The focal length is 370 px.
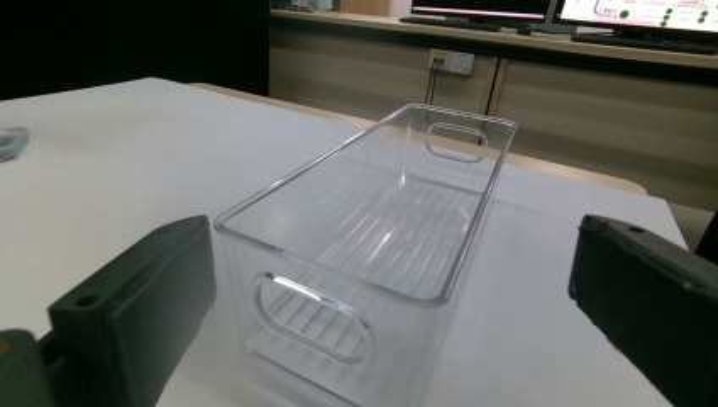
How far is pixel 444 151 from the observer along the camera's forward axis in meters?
0.351

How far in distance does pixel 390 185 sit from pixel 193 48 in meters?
1.063

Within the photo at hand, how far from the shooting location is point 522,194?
358mm

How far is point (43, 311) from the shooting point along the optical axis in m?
0.199

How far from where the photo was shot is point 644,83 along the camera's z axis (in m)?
1.213

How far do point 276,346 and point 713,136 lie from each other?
1603 mm

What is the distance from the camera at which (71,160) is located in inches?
14.29

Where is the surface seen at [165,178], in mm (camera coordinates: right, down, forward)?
(-179, -22, 340)

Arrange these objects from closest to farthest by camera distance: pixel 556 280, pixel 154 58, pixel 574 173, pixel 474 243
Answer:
pixel 556 280, pixel 474 243, pixel 574 173, pixel 154 58

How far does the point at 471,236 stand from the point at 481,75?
1.415 meters

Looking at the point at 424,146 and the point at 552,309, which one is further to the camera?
the point at 424,146

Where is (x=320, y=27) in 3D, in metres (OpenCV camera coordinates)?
(-0.161, -0.750, 1.576)

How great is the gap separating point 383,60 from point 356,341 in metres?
1.500

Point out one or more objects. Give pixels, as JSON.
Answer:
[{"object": "clear bin", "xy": [373, 246]}]

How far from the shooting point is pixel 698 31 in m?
1.297

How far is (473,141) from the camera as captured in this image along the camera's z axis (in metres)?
0.345

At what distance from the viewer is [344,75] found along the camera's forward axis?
163.7 centimetres
